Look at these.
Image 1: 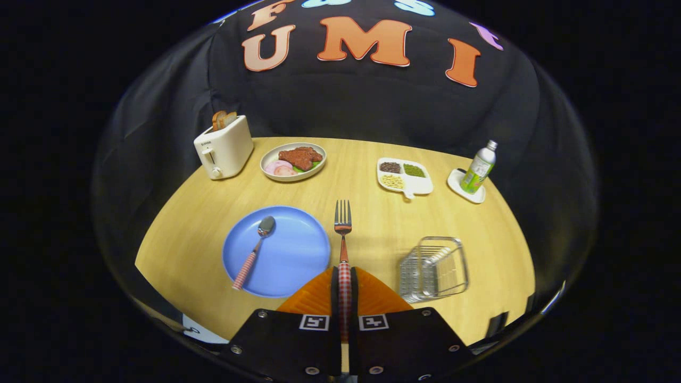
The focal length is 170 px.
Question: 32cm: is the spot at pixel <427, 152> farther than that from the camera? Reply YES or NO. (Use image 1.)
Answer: YES

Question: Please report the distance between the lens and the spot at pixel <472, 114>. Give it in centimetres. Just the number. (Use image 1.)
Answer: 52.5

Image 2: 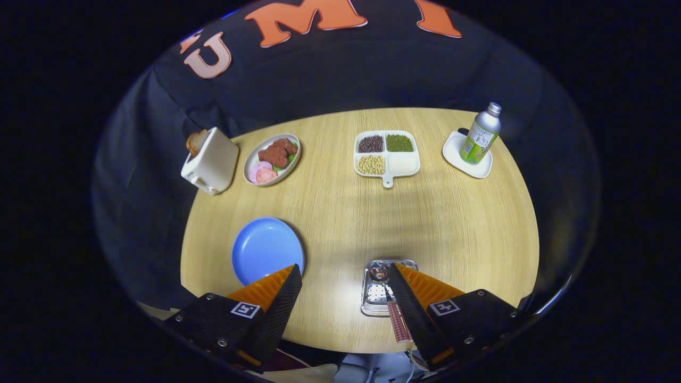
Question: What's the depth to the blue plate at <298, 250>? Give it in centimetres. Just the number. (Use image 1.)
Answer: 29.7

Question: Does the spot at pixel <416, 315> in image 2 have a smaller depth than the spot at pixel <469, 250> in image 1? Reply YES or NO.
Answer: YES

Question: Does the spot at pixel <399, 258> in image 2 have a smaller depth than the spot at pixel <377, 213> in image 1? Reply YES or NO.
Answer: YES

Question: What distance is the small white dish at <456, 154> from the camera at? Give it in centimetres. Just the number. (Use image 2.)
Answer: 36.2

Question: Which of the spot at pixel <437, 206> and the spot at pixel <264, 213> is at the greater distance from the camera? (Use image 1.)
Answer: spot at pixel <437, 206>

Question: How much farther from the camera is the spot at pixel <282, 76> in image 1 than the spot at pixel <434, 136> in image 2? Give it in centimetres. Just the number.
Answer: 12.4

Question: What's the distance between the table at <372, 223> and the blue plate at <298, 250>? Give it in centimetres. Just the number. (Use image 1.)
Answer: 16.2

